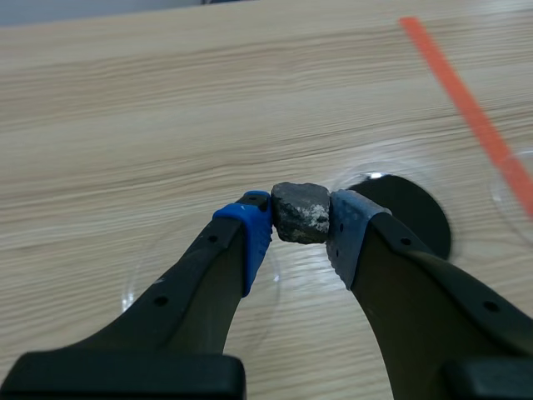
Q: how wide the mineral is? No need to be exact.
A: 1 in
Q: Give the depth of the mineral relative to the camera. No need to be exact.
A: 5 in
